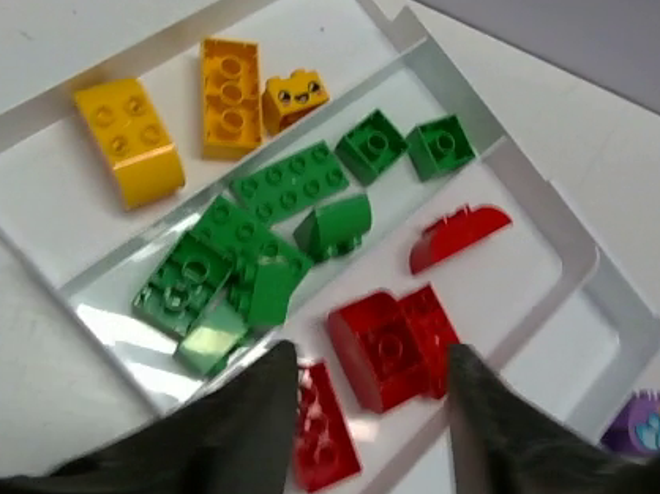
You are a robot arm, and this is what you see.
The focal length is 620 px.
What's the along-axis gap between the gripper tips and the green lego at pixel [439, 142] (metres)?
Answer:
0.242 meters
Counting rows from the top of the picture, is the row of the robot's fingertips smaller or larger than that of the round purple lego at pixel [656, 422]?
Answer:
smaller
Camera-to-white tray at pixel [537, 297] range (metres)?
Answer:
0.419 meters
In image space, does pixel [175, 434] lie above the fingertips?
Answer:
no
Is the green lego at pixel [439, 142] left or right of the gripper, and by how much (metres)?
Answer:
right by 0.033 meters
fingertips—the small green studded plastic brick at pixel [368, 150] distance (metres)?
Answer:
0.241 meters
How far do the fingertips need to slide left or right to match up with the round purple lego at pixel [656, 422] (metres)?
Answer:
right by 0.177 meters
